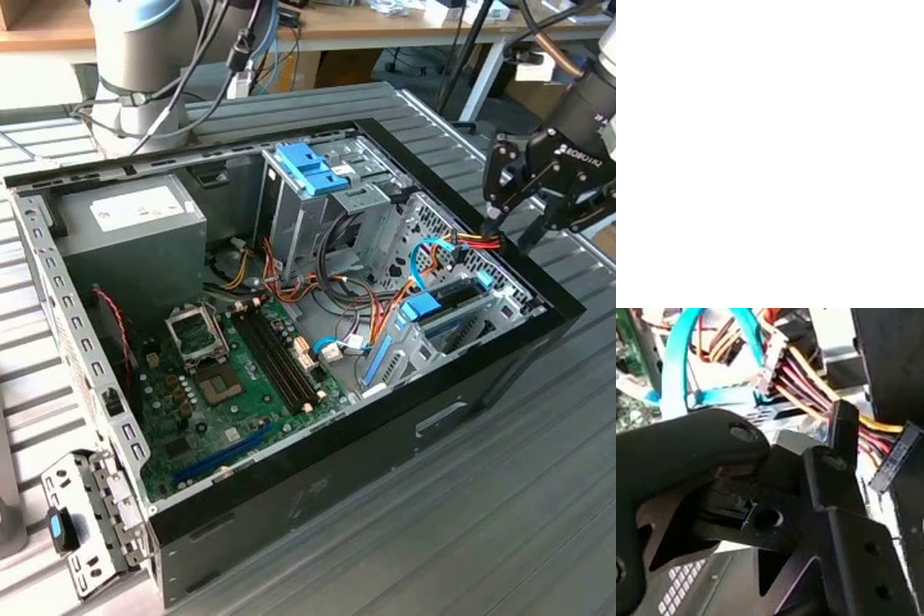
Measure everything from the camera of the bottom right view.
Could you figure out which of the plug at column 890, row 458 and the spot at pixel column 795, row 565 is farther away? Tell me briefly.
Answer:
The plug at column 890, row 458 is farther.
How much farther into the scene does the spot at pixel column 893, row 460 lie than the spot at pixel column 834, row 523? [centimetres] Tell me briefly.
Answer:
Roughly 5.8cm farther from the camera.
How far does the plug at column 890, row 458 sit from the spot at pixel column 733, row 603? [centimetres] Tell me briefly.
Answer:
I get 17.8cm.
For the log: distance between the spot at pixel column 893, row 460 and the spot at pixel column 912, row 398? [centimetres] Tell me briefly.
Answer:
The distance is about 2.1cm.
I'd like the distance from the camera to the spot at pixel column 887, row 453. [centimetres] Tell me briefly.
Answer:
It's roughly 14.8cm from the lens.
Which lies at the greater depth: the spot at pixel column 733, row 603 or the spot at pixel column 912, row 398? Tell me briefly.
Answer:
Farther: the spot at pixel column 733, row 603
Tell me the distance from the viewpoint to the spot at pixel column 803, row 543. [centimetres] Tell me briefly.
Answer:
I'd estimate 10.0cm.
